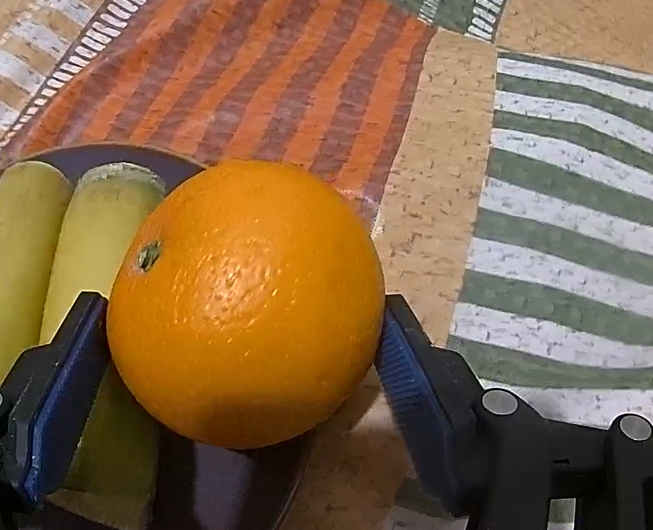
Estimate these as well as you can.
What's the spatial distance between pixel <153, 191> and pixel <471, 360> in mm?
I'd say 114 millimetres.

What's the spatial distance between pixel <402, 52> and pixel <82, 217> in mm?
I'd say 159 millimetres.

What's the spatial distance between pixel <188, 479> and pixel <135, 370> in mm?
I'd say 47 millimetres.

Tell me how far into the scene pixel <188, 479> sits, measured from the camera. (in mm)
Approximately 124 millimetres.

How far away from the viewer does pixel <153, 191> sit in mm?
154 millimetres or so.

